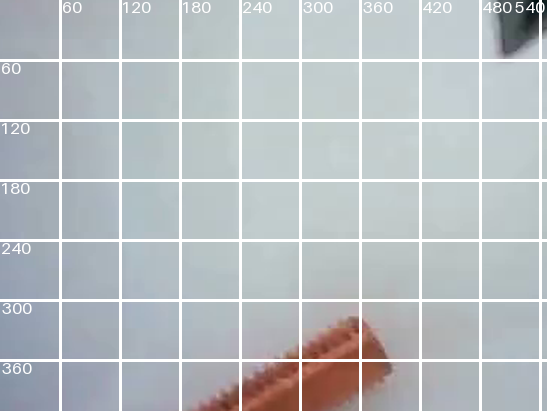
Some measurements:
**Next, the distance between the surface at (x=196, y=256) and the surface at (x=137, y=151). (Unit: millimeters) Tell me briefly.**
Somewhere around 38 millimeters.

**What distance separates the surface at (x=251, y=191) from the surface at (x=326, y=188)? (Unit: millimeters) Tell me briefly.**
Just about 23 millimeters.

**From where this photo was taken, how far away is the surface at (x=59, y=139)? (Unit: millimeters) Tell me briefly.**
Somewhere near 211 millimeters.

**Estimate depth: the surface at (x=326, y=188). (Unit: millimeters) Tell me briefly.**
The camera is 207 millimeters from the surface at (x=326, y=188).

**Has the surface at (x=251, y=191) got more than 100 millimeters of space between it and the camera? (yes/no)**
Yes.

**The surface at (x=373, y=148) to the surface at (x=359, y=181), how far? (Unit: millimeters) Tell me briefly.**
Just about 11 millimeters.

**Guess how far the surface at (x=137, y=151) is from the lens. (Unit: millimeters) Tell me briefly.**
Roughly 210 millimeters.

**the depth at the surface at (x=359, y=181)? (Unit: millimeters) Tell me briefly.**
The camera is 206 millimeters from the surface at (x=359, y=181).

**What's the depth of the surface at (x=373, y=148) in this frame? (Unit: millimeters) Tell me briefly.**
Depth: 205 millimeters.

